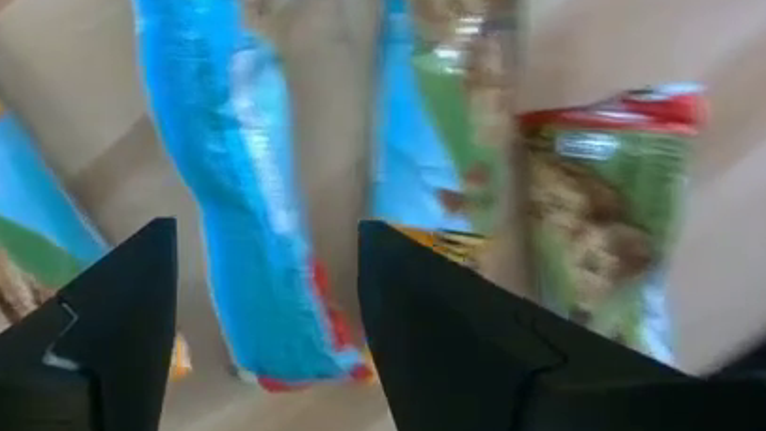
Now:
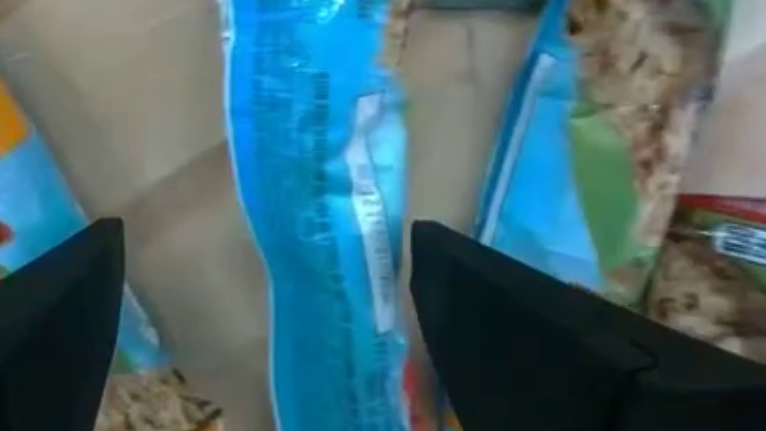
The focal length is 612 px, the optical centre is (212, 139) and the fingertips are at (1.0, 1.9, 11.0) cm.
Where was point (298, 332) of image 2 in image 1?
[223, 241]
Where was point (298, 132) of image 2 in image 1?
[193, 84]
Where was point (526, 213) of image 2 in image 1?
[396, 137]
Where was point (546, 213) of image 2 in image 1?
[410, 135]
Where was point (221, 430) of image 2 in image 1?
[178, 338]
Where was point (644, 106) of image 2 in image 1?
[461, 39]
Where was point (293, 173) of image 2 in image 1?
[196, 116]
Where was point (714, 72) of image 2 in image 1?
[510, 7]
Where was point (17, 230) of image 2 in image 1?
out of view
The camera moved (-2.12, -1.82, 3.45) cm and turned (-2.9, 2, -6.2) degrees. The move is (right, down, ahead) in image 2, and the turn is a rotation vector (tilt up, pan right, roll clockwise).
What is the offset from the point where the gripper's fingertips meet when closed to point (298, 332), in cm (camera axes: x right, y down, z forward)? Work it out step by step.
Same point in image 1: (223, 241)
Lens distortion: small
With the camera's turn undone = (223, 241) rotated by (2.9, -2, 6.2) degrees = (192, 209)
Disparity in y = 209 − 332 = -123 px
Pixels from centre = 209 − 139 = 70 px
Depth = (focal length × move down − pixels from centre × move ahead) ÷ disparity = (612 × (-1.82) − 70 × 3.45) ÷ (-123) = (-1113.84 − 241.5) ÷ (-123) = -1355.34 ÷ (-123) = 11.0 cm
Right of the camera = (x − centre x) × depth ÷ focal length = (298 − 212) × 11.0 ÷ 612 = 1.5 cm
Down from the camera = (y − centre y) × depth ÷ focal length = (332 − 139) × 11.0 ÷ 612 = 3.5 cm
Offset = (right, down, depth) − fingertips = (1.5, 3.5, 11.0) − (1.0, 1.9, 11.0) = (0.5, 1.6, 0.0) cm
Would the fingertips close on that exact spot? maybe
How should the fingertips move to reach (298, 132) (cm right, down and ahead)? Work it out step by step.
Same point in image 1: (193, 84)
Lens distortion: small
With the camera's turn undone = (193, 84) rotated by (2.9, -2, 6.2) degrees = (179, 50)
Disparity in x = 179 − 298 = -119 px
Pixels from centre = 179 − 212 = -33 px
Depth = (focal length × move right − pixels from centre × move ahead) ÷ disparity = (612 × (-2.12) − (-33) × 3.45) ÷ (-119) = (-1297.44 − (-113.85)) ÷ (-119) = -1183.59 ÷ (-119) = 9.9 cm
Right of the camera = (x − centre x) × depth ÷ focal length = (298 − 212) × 9.9 ÷ 612 = 1.4 cm
Down from the camera = (y − centre y) × depth ÷ focal length = (132 − 139) × 9.9 ÷ 612 = -0.1 cm
Offset = (right, down, depth) − fingertips = (1.4, -0.1, 9.9) − (1.0, 1.9, 11.0) = (0.4, -2.0, -1.1) cm
Would the fingertips close on that exact spot? no
